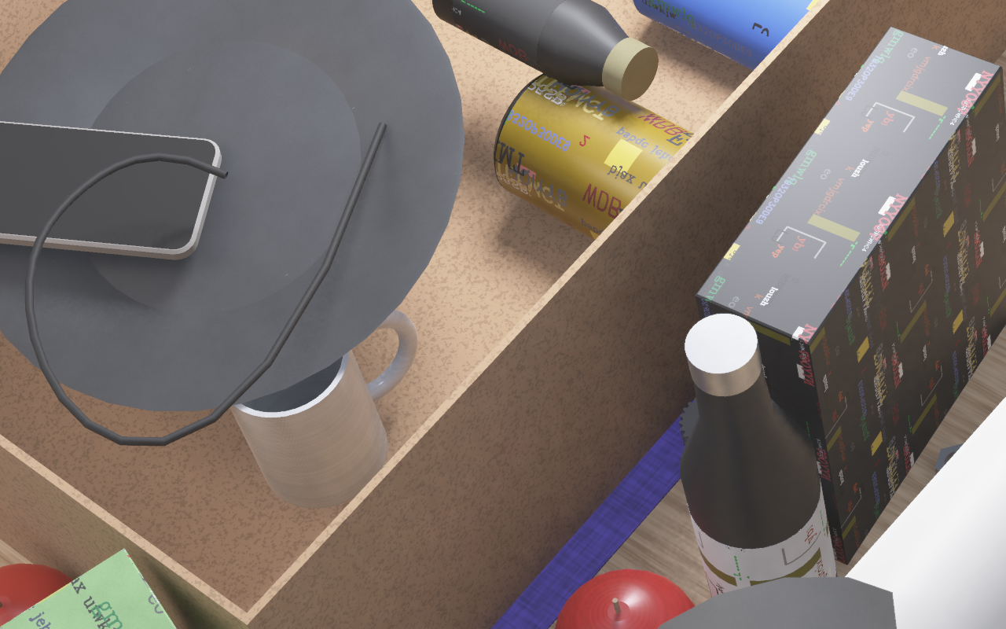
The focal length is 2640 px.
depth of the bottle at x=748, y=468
3.7 ft
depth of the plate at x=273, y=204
4.4 ft
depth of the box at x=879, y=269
3.8 ft
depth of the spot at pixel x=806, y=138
4.3 ft
